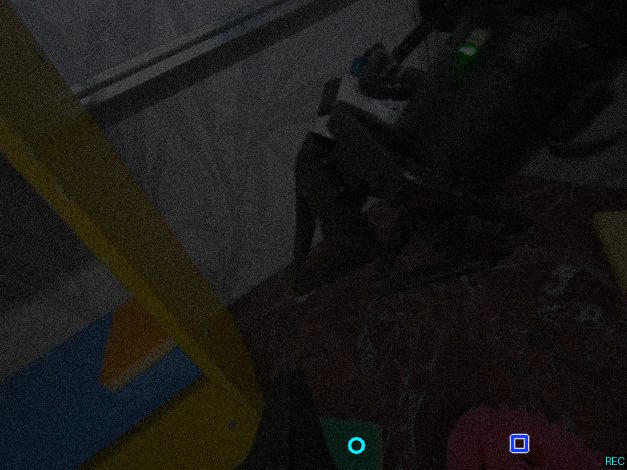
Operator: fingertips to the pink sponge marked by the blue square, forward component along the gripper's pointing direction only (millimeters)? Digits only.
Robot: 44
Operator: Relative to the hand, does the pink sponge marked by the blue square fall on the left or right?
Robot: right
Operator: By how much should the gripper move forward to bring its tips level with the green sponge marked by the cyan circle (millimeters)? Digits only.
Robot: 74
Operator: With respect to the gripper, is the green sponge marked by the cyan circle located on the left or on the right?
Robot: right
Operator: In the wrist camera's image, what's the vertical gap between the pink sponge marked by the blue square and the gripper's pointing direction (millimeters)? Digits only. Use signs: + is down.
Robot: 127
